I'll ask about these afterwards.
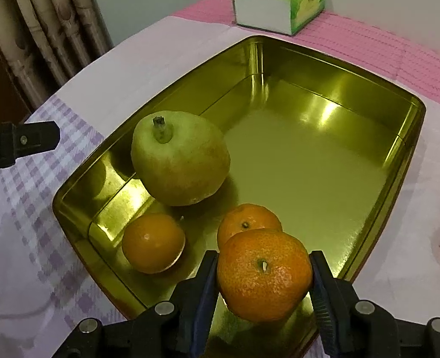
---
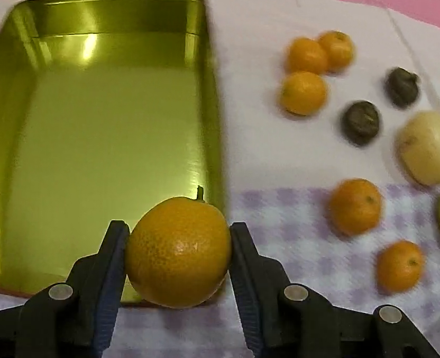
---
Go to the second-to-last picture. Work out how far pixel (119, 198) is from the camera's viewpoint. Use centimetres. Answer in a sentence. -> The camera is 20.3 centimeters from pixel (119, 198).
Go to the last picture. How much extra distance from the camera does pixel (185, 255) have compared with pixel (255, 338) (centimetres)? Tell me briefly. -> 2.4 centimeters more distance.
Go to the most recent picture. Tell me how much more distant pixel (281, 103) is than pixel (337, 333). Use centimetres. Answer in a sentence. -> The gap is 18.7 centimeters.
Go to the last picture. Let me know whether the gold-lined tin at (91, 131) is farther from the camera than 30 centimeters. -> nope
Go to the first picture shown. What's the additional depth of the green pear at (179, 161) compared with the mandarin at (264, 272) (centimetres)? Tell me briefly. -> Something like 5.6 centimeters.
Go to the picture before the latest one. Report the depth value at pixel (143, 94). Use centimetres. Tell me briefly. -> 28.1 centimeters from the camera.
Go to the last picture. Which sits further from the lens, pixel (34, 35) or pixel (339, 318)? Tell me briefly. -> Pixel (34, 35), by depth.
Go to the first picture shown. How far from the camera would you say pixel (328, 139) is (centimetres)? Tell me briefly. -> 20.3 centimeters.
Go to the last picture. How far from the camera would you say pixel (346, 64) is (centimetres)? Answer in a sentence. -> That's 27.5 centimeters.
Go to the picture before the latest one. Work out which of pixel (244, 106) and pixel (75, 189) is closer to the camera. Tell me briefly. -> Going with pixel (75, 189).
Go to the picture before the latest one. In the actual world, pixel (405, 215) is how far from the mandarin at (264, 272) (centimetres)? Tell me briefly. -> Roughly 13.6 centimeters.
